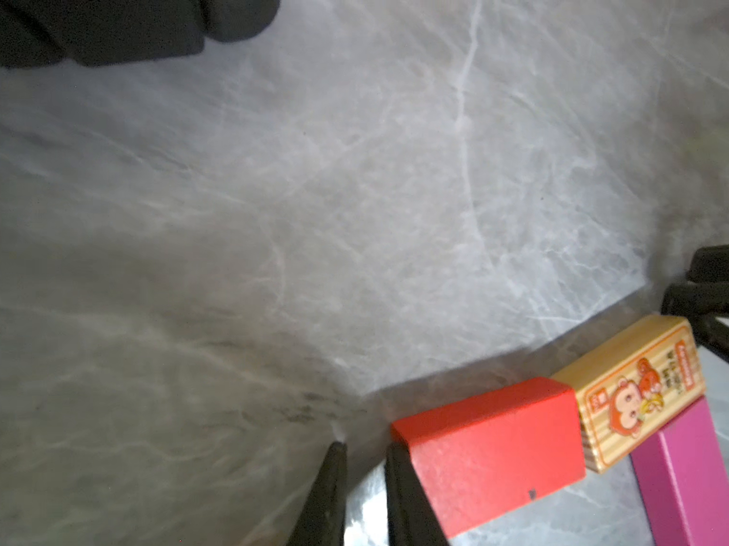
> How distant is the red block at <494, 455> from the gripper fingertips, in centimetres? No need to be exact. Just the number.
4
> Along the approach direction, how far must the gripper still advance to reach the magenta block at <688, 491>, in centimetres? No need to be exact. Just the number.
1
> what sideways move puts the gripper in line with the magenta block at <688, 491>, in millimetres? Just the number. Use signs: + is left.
-121
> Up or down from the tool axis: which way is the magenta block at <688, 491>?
down
